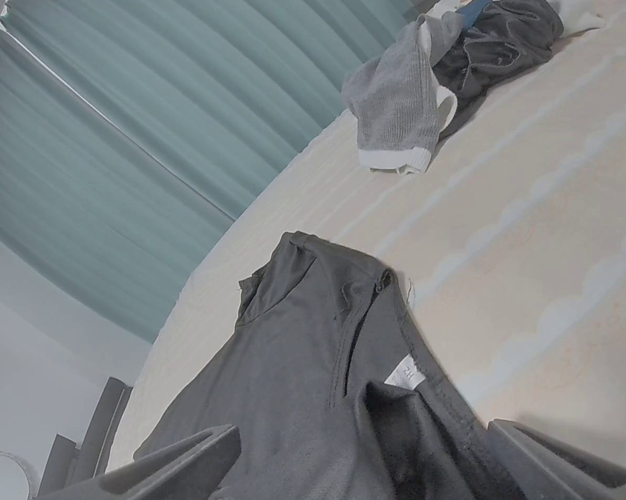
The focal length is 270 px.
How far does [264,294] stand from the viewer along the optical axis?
0.371m

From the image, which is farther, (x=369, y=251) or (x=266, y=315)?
(x=266, y=315)

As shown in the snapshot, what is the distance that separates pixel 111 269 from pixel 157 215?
25.78 inches

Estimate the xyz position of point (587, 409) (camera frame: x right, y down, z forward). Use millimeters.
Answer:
(103, 57, 58)

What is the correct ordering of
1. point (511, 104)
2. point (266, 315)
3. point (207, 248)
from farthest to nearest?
1. point (207, 248)
2. point (266, 315)
3. point (511, 104)

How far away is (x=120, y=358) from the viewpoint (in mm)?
2011

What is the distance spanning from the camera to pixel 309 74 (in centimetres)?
137.6

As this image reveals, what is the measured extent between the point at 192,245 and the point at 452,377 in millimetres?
1947

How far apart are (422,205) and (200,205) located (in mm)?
1698

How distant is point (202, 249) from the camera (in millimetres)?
1855

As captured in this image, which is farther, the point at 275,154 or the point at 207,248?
the point at 207,248

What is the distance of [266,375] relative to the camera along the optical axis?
0.249 metres

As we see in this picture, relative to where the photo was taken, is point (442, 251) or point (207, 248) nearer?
point (442, 251)

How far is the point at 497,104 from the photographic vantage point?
250mm

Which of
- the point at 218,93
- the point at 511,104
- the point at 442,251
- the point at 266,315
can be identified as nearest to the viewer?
the point at 442,251

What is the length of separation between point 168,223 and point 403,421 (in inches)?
76.47

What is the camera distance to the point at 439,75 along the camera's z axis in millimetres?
303

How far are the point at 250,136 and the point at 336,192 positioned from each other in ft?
4.239

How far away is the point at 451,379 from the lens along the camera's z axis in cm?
11.5

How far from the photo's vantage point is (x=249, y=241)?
73.0 cm

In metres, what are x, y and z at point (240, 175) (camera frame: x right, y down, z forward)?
(-0.438, -0.452, 1.636)

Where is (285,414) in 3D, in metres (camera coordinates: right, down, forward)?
(-0.026, 0.129, 0.192)

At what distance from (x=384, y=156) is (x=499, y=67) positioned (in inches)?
7.22
